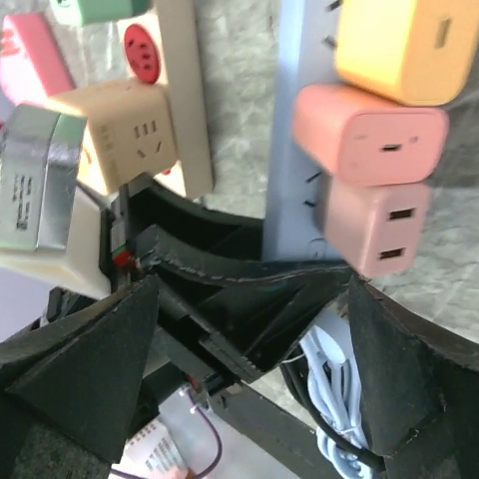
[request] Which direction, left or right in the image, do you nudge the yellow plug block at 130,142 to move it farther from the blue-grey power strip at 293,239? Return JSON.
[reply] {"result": "left"}
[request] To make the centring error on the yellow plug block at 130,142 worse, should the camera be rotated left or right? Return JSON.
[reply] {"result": "right"}
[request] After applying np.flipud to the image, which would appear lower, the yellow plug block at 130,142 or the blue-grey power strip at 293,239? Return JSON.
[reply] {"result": "the yellow plug block"}
